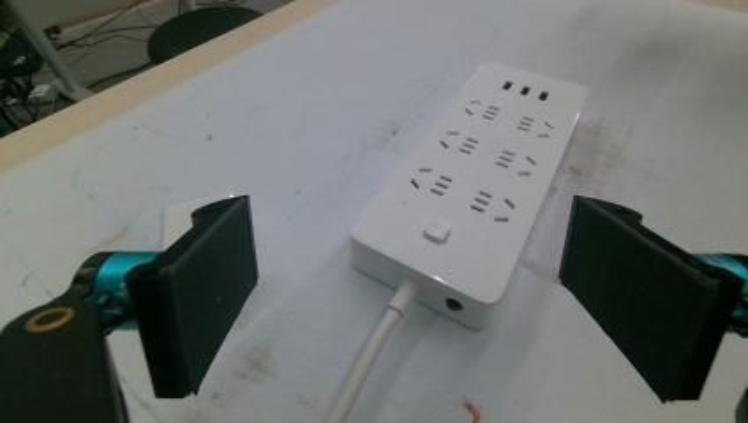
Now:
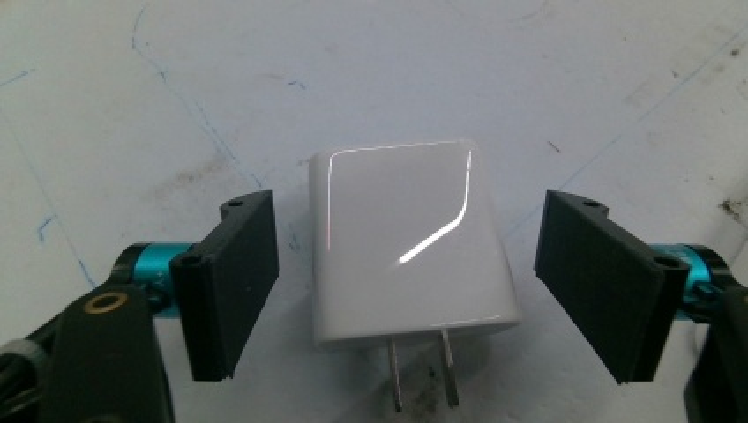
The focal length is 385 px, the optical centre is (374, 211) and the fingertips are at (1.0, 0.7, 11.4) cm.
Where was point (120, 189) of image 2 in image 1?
[69, 254]
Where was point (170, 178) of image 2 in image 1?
[96, 244]
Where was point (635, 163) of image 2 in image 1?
[338, 192]
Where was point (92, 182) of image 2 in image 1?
[53, 254]
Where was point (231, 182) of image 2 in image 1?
[131, 239]
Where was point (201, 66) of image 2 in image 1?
[114, 189]
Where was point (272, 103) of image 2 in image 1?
[153, 199]
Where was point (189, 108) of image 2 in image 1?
[107, 210]
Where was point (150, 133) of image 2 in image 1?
[85, 225]
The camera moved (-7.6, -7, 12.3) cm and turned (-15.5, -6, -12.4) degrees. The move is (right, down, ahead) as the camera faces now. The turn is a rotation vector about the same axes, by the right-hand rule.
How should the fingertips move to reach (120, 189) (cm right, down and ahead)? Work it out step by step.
Same point in image 1: (69, 254)
Lens distortion: small
With the camera's turn undone = (69, 254) rotated by (15.5, 6, 12.4) degrees = (131, 91)
Shift in y = 91 − 189 = -98 px
Pixels from centre = 91 − 211 = -120 px
Depth = (focal length × move down − pixels from centre × move ahead) / shift = (385 × (-7) − (-120) × 12.3) / (-98) = (-2695 − (-1476)) / (-98) = -1219 / (-98) = 12.4 cm
Right of the camera = (x − centre x) × depth / focal length = (120 − 374) × 12.4 / 385 = -8.2 cm
Down from the camera = (y − centre y) × depth / focal length = (189 − 211) × 12.4 / 385 = -0.7 cm
From the fingertips = (right, down, depth) − fingertips = (-8.2, -0.7, 12.4) − (1.0, 0.7, 11.4) = (-9.2, -1.4, 1.0) cm
Is that point where the fingertips would close? no
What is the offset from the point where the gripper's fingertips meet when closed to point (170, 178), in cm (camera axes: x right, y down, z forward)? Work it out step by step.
Same point in image 1: (96, 244)
Lens distortion: small
With the camera's turn undone = (96, 244) rotated by (15.5, 6, 12.4) degrees = (156, 86)
Shift in y = 86 − 178 = -92 px
Pixels from centre = 86 − 211 = -125 px
Depth = (focal length × move down − pixels from centre × move ahead) / shift = (385 × (-7) − (-125) × 12.3) / (-92) = (-2695 − (-1537.5)) / (-92) = -1157.5 / (-92) = 12.6 cm
Right of the camera = (x − centre x) × depth / focal length = (170 − 374) × 12.6 / 385 = -6.7 cm
Down from the camera = (y − centre y) × depth / focal length = (178 − 211) × 12.6 / 385 = -1.1 cm
From the fingertips = (right, down, depth) − fingertips = (-6.7, -1.1, 12.6) − (1.0, 0.7, 11.4) = (-7.7, -1.8, 1.2) cm
Is that point where the fingertips would close? no
